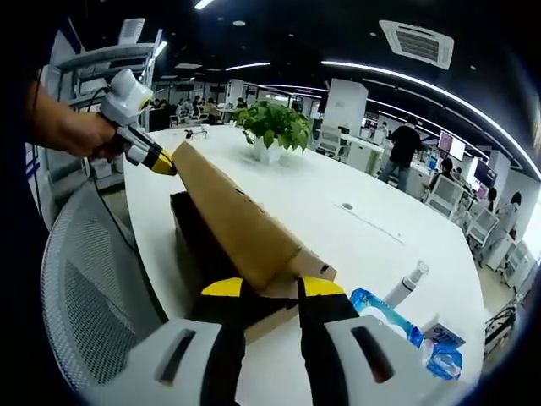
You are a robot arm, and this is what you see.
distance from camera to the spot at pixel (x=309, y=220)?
18.9 in
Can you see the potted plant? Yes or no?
Yes
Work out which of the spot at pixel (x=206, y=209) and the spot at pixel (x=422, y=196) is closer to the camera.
The spot at pixel (x=206, y=209)
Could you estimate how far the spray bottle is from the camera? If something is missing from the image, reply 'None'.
7.9 in
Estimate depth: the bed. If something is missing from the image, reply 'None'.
None
